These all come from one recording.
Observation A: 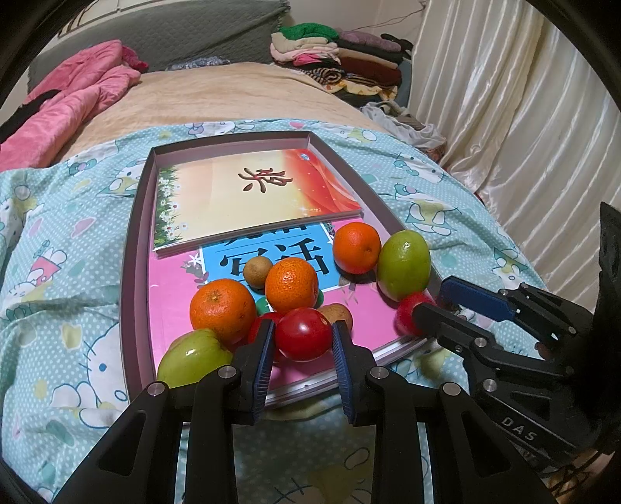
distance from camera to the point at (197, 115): 38 centimetres
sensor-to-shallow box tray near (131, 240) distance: 15 centimetres
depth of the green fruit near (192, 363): 10 centimetres
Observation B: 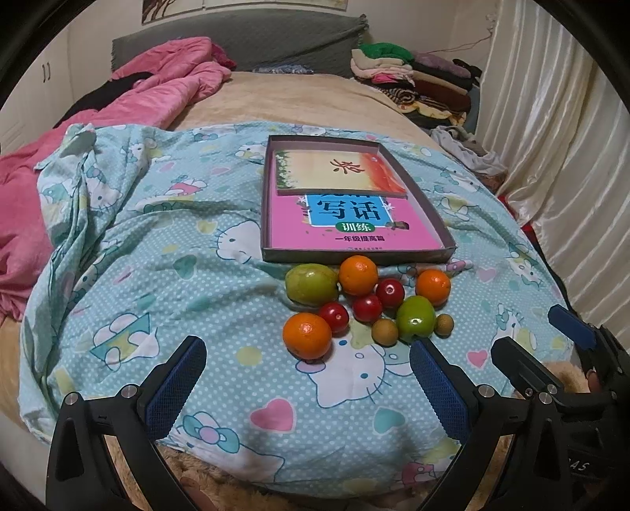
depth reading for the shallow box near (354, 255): 23 centimetres
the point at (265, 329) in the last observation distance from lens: 20 centimetres
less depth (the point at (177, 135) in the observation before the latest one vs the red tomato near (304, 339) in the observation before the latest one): The red tomato near (304, 339) in the observation before the latest one
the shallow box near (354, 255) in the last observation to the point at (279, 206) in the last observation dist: 13 centimetres
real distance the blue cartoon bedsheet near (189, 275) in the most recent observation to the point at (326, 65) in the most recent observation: 203 centimetres
